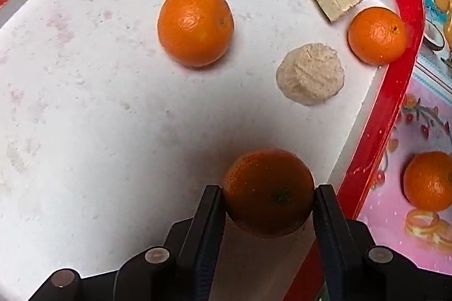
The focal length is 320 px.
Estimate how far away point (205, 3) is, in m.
0.129
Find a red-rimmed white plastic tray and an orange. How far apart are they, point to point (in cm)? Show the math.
Red-rimmed white plastic tray: pixel (41, 139), depth: about 12.0 cm
Orange: pixel (195, 26), depth: about 12.7 cm
Offset in the image plane: about 8.7 cm
Depth offset = 12.7 - 12.0 = 0.7 cm
Total distance = sqrt(offset in the image plane^2 + depth offset^2) = sqrt(8.7^2 + 0.7^2) = 8.7 cm
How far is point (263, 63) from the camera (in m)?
0.169
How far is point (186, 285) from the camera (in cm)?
6.9
